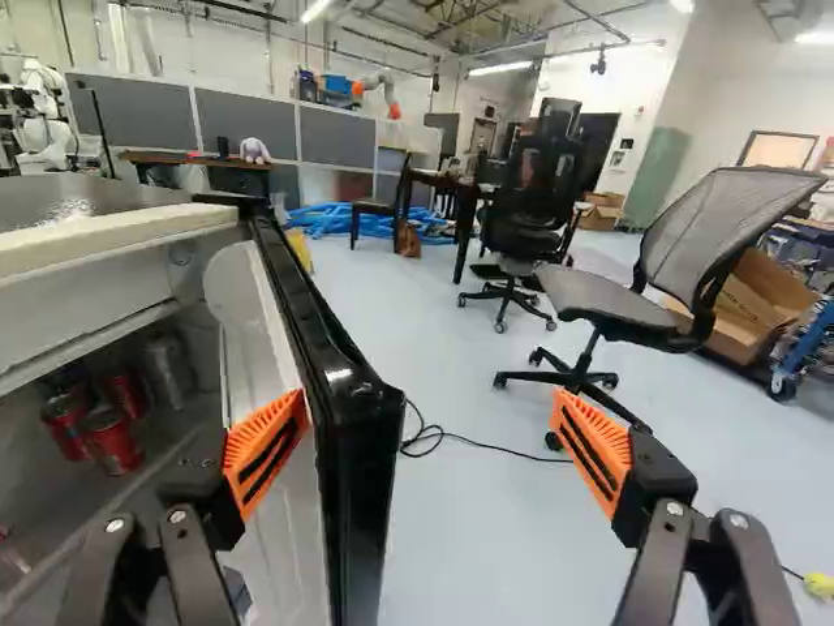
Measured along its longest side, the separate red can at (111, 442) is about 10.5 cm.
Relative to the camera, the separate red can at (111, 442) sits at a depth of 46.1 cm.
